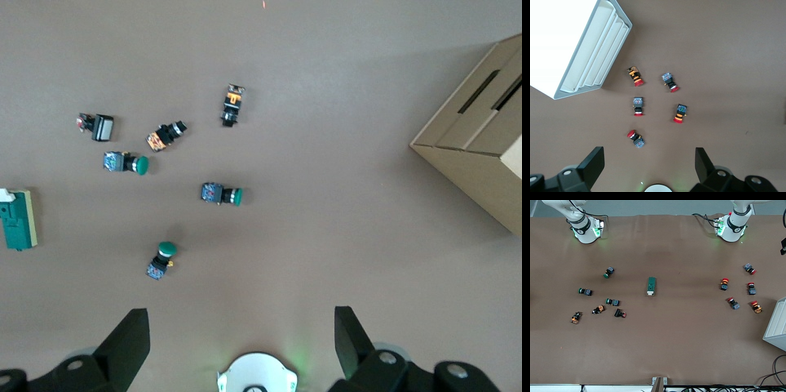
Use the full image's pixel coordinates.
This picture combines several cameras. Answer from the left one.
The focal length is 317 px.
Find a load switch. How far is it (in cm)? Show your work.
Location: (19, 219)
Edges: (13, 190), (22, 249)
Apparent span = √((22 − 13)² + (249 − 190)²) = 60 px
True span ≈ 12.5 cm
Distance from the camera = focal length × true span / apparent span = 317 × 12.5 / 60 = 66.0 cm
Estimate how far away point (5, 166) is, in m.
0.642
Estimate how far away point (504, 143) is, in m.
0.395
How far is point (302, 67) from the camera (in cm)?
59.9
